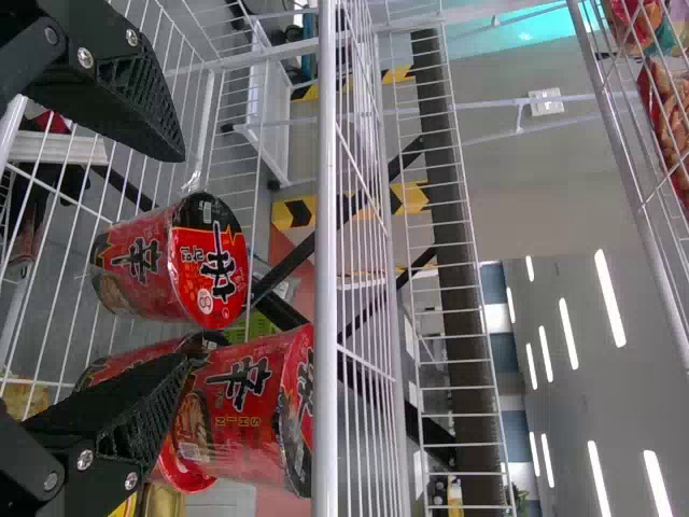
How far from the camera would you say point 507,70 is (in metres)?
1.796

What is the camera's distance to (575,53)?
1739mm

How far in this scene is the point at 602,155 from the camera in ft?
5.013

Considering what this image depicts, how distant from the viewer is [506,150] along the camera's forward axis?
1640mm

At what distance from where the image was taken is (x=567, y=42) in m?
1.772

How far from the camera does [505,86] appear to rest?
1.766m

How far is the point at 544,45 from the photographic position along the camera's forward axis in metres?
1.798
